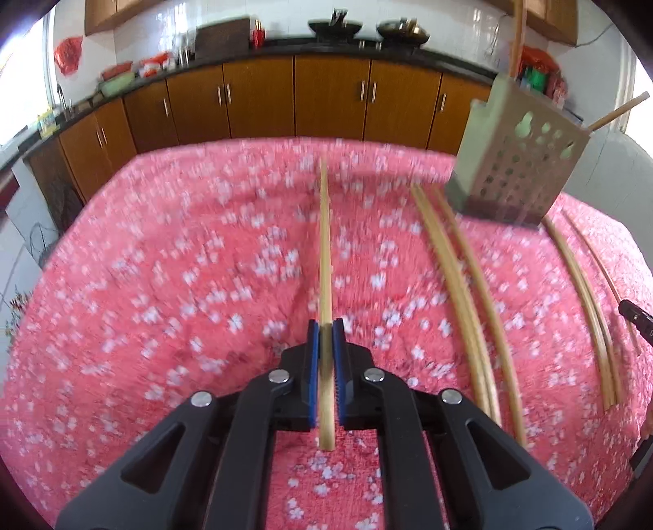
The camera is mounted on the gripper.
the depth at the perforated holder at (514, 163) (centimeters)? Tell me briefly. The perforated holder at (514, 163) has a depth from the camera of 16 centimeters.
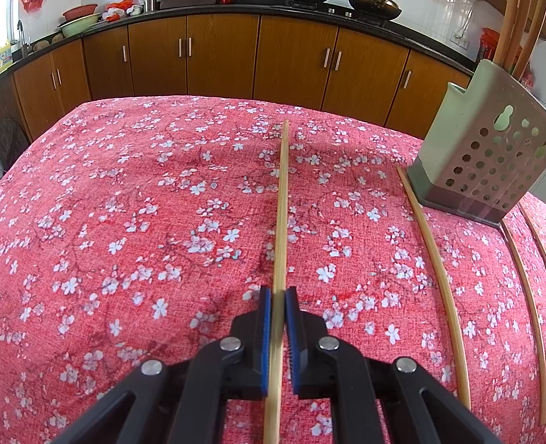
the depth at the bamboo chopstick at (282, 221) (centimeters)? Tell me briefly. The bamboo chopstick at (282, 221) has a depth from the camera of 15 centimeters.
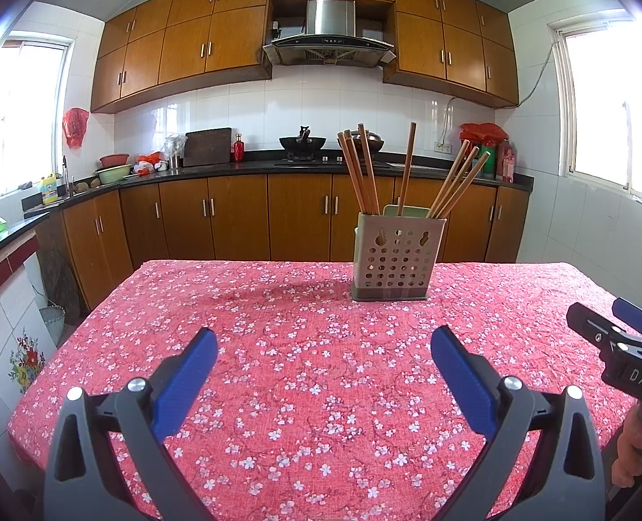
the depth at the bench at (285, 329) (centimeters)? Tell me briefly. The bench at (285, 329) has a depth from the camera of 33 centimeters.
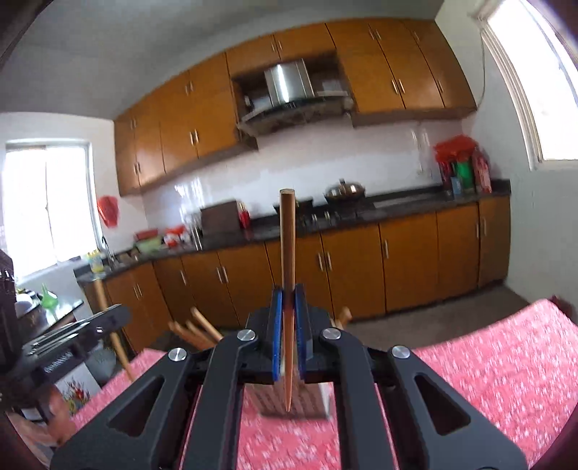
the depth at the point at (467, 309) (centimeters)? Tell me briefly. The point at (467, 309) has a depth from the camera of 112 centimeters.
